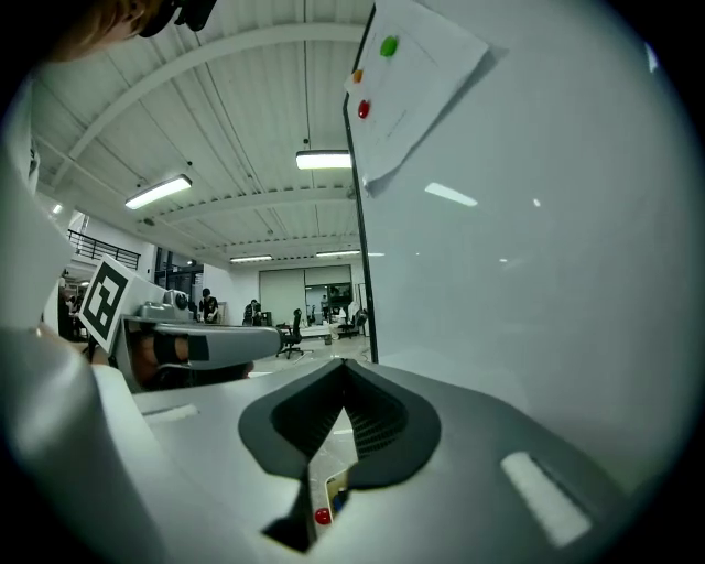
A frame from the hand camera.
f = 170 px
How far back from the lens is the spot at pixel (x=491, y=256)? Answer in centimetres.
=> 7.0 centimetres
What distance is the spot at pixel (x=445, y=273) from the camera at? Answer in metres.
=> 0.103 metres
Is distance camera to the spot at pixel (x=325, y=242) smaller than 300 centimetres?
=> nope
